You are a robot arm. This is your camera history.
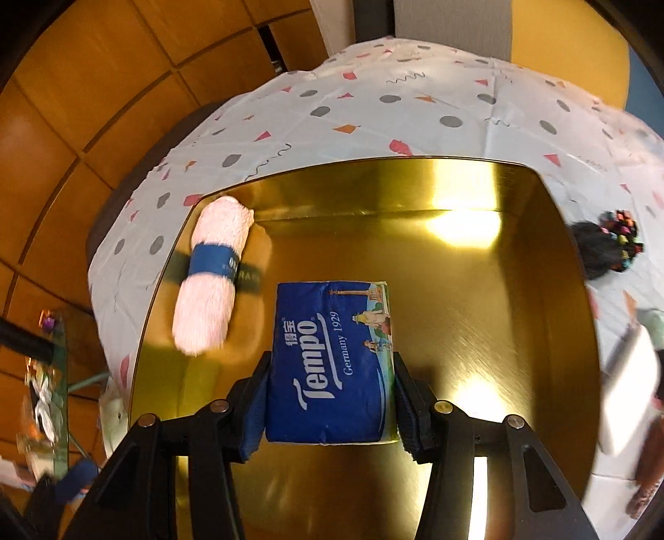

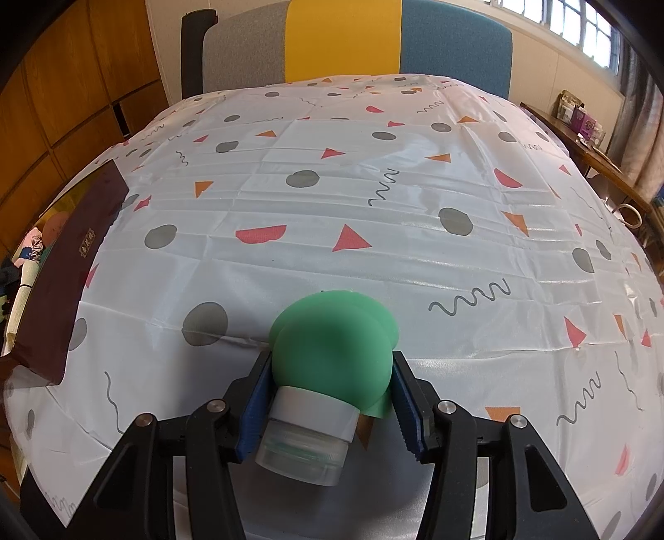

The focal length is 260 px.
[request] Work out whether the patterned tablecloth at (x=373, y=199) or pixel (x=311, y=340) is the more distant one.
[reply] the patterned tablecloth at (x=373, y=199)
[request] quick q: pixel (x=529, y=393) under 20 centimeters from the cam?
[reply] yes
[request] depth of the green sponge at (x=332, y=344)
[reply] about 9.8 centimeters
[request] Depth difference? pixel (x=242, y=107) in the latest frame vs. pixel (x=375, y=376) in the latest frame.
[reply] about 29.5 centimeters
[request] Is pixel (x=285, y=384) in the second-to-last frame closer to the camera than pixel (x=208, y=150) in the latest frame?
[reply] yes
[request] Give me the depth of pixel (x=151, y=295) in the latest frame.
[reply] about 14.7 centimeters
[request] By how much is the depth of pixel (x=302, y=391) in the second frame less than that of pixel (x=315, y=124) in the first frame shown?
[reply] 19.1 centimeters
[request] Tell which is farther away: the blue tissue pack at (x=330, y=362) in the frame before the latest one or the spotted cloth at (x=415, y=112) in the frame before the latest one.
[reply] the spotted cloth
